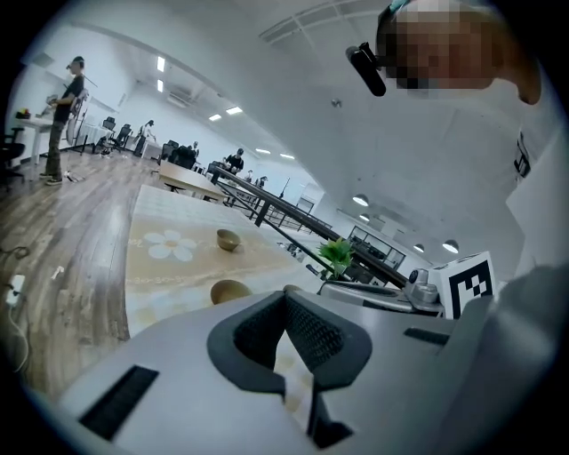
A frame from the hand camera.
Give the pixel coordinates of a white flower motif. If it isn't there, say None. 171,246
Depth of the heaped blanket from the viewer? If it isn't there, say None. None
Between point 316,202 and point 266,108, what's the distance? 161.5in.
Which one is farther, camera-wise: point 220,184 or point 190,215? Point 220,184.
